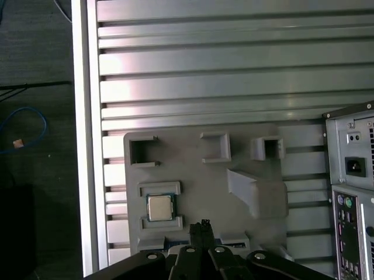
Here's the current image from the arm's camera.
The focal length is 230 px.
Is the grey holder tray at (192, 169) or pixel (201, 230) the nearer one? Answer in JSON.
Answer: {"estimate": "pixel (201, 230)"}
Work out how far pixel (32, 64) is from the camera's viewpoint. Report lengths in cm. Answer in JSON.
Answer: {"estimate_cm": 119.2}
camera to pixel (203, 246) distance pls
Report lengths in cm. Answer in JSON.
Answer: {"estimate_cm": 12.3}
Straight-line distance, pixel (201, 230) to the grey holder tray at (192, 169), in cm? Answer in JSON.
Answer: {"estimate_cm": 17.5}
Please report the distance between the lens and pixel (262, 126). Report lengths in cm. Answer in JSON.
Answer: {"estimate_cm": 32.7}
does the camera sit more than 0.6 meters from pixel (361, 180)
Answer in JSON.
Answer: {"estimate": false}
